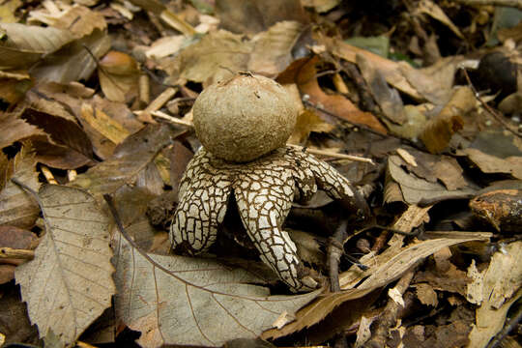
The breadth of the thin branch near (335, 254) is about 0.3 cm.
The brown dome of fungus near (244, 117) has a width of 2.2 cm.
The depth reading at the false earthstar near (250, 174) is 12.0 cm.
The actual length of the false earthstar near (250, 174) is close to 4.8 cm.
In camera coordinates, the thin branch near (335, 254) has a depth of 12.5 cm.
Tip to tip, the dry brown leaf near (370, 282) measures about 5.7 cm.
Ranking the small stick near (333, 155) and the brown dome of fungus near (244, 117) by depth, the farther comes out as the small stick.
